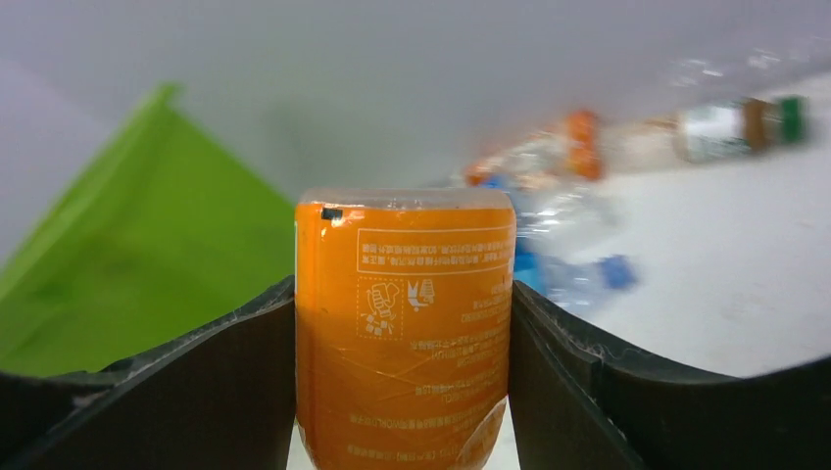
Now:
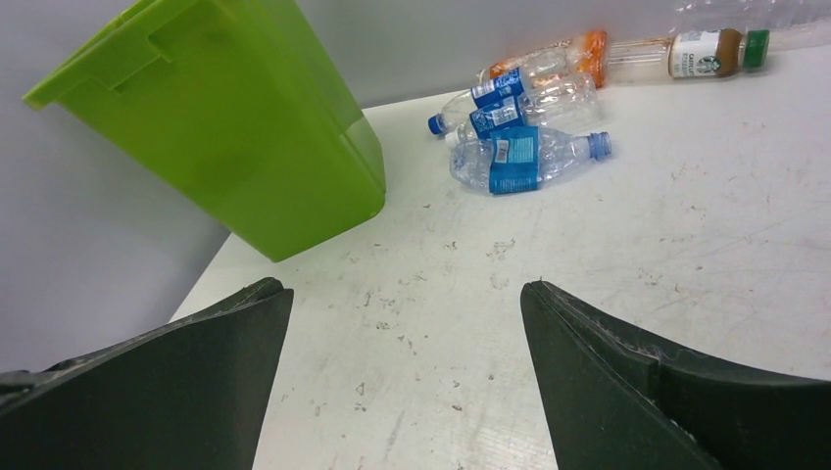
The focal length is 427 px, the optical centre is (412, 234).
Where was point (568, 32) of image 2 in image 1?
[547, 118]
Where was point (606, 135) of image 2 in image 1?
[623, 258]
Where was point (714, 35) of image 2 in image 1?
[732, 112]
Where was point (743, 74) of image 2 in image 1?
[784, 150]
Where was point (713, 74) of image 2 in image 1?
[743, 155]
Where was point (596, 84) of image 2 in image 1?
[594, 177]
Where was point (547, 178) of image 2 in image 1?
hidden
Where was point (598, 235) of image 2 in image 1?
hidden
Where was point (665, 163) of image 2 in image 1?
[712, 291]
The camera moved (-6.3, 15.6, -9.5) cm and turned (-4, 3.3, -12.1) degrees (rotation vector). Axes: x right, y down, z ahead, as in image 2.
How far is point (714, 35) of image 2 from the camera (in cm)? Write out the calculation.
Match in image 1: (732, 112)
Lens distortion: small
Without the rotation = (732, 112) rotated by (4, -3.3, 12.1) degrees = (721, 151)
Shift in y = 151 − 35 = 116 px
Pixels from centre = 151 − 234 = -83 px
Depth = (focal length × move down − pixels from centre × move ahead) / shift = (427 × 15.6 − (-83) × (-9.5)) / 116 = (6661.2 − 788.5) / 116 = 5872.7 / 116 = 50.6 cm
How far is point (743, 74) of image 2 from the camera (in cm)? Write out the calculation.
Match in image 1: (784, 150)
Lens distortion: small
Without the rotation = (784, 150) rotated by (4, -3.3, 12.1) degrees = (758, 198)
Shift in y = 198 − 74 = 124 px
Pixels from centre = 198 − 234 = -36 px
Depth = (focal length × move down − pixels from centre × move ahead) / shift = (427 × 15.6 − (-36) × (-9.5)) / 124 = (6661.2 − 342) / 124 = 6319.2 / 124 = 51.0 cm
